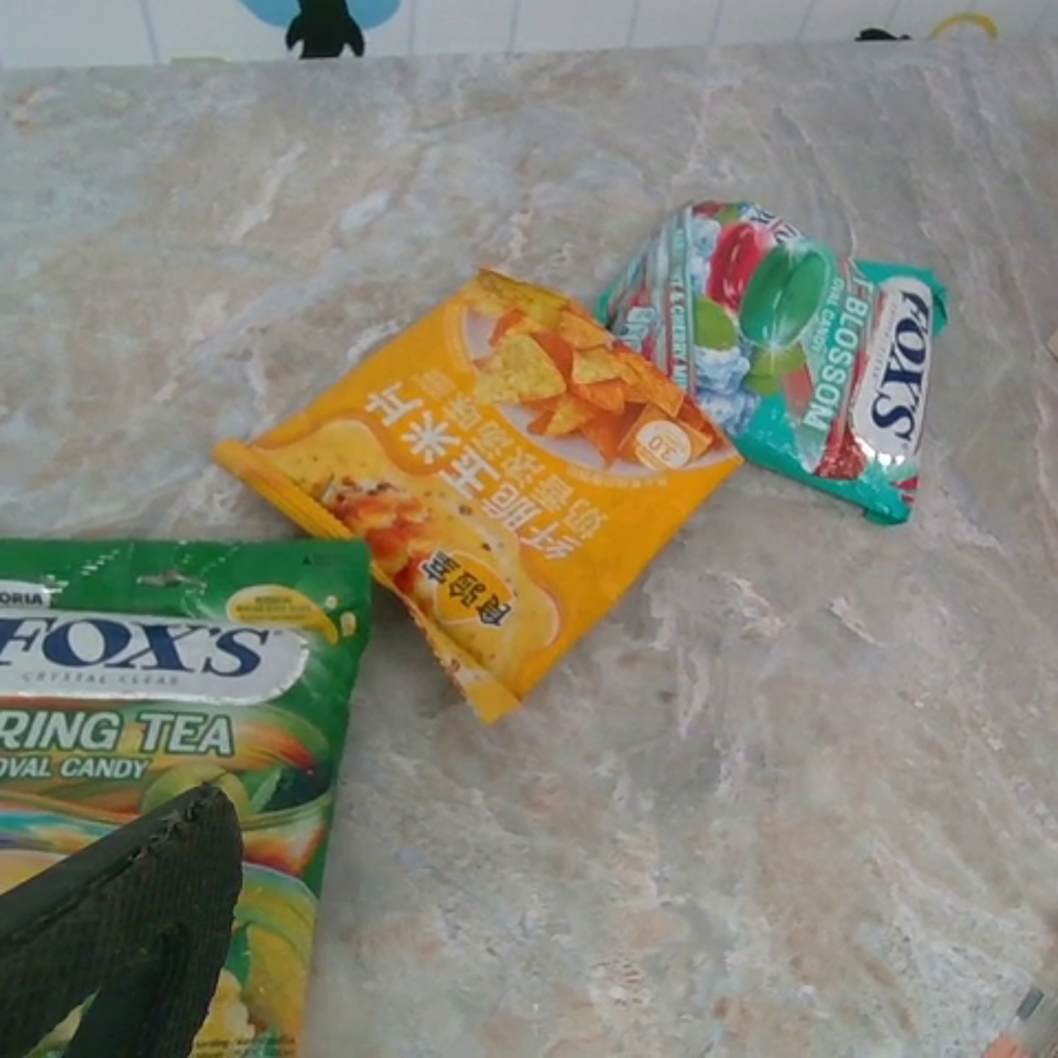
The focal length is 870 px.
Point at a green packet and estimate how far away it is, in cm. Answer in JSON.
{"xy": [122, 673], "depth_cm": 23.2}
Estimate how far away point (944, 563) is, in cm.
34.5
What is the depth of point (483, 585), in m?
0.272
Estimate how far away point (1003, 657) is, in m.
0.326
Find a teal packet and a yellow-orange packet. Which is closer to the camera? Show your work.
Teal packet: at (799, 342), depth ≈ 34.8 cm
Yellow-orange packet: at (514, 461), depth ≈ 30.7 cm
Depths: 30.7 < 34.8
Closer to the camera: yellow-orange packet
